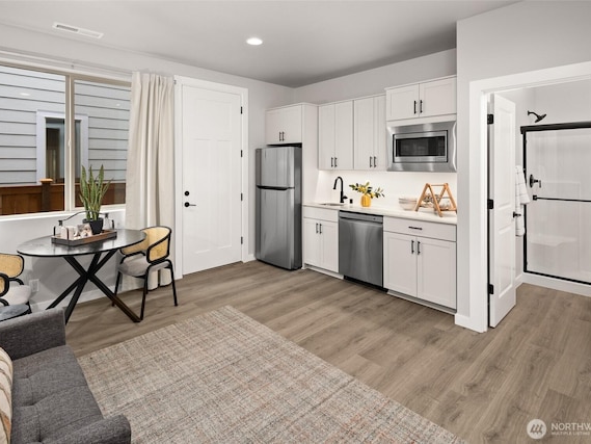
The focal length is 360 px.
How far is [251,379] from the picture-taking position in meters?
2.46

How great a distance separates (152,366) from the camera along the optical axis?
8.54ft

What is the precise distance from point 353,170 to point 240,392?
318cm

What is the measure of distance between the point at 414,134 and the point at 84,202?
3453mm

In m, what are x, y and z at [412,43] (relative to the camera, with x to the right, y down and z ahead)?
(1.23, -1.87, 3.77)

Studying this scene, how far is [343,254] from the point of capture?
15.0 feet

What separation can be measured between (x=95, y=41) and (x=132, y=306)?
2.79 metres

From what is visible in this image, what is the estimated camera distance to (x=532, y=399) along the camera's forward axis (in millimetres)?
2261

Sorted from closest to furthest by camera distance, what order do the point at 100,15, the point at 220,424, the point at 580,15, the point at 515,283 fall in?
the point at 220,424 → the point at 580,15 → the point at 100,15 → the point at 515,283

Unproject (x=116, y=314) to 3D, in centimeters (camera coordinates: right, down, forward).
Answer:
(-179, 92, 355)

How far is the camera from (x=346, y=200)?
5.24 m

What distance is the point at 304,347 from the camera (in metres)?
2.89

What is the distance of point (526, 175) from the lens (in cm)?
451

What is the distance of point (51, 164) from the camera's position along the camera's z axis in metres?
3.75

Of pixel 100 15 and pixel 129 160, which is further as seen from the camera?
pixel 129 160

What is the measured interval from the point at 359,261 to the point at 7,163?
3884 millimetres

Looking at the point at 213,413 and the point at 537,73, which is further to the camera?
the point at 537,73

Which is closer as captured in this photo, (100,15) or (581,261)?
(100,15)

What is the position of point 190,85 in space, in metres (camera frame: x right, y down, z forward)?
(-1.36, -1.76, 4.61)

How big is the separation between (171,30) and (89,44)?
104 centimetres

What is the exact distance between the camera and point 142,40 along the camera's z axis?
3685 mm

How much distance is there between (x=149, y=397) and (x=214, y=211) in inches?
120

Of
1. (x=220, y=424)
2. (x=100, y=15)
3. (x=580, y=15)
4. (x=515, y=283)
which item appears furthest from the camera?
(x=515, y=283)
